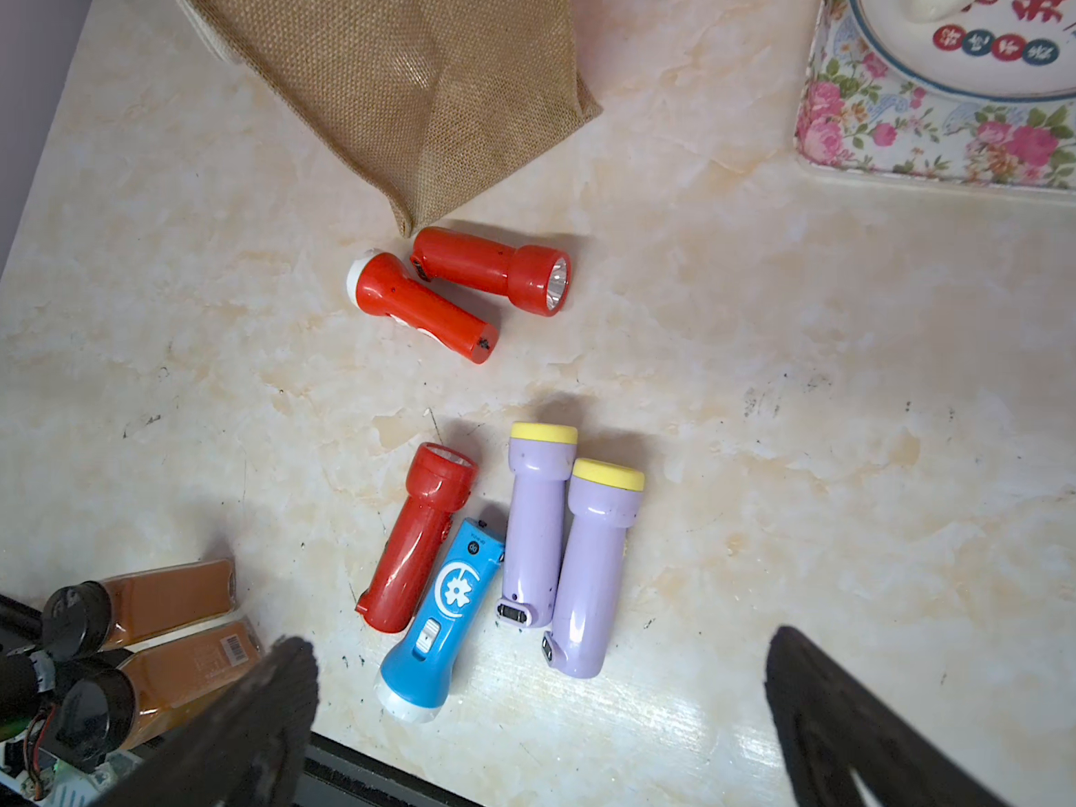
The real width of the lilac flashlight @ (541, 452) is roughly 3.5cm.
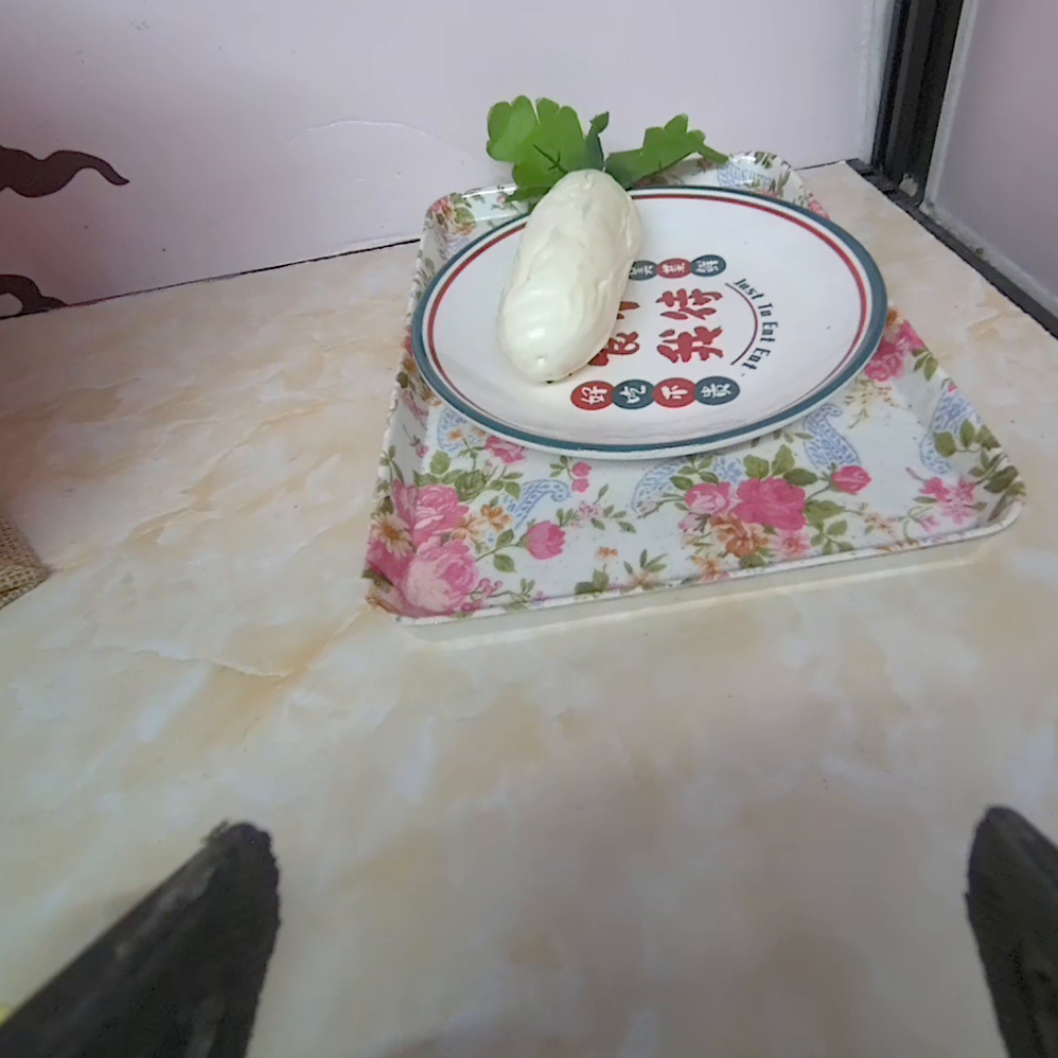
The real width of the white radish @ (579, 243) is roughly 4.5cm.
